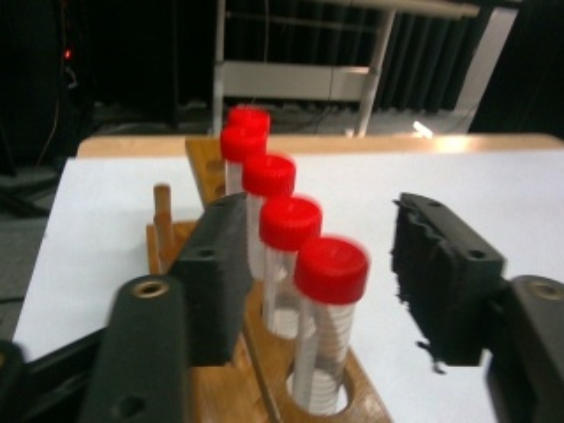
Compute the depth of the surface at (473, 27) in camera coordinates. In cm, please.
Around 231.3 cm.

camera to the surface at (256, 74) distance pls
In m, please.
Around 1.718 m.

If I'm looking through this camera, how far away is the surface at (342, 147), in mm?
Around 545 mm.

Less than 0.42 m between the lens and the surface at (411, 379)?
Yes.

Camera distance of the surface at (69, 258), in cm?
Around 27.6 cm.

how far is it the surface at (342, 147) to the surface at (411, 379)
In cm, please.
Around 37.1 cm.

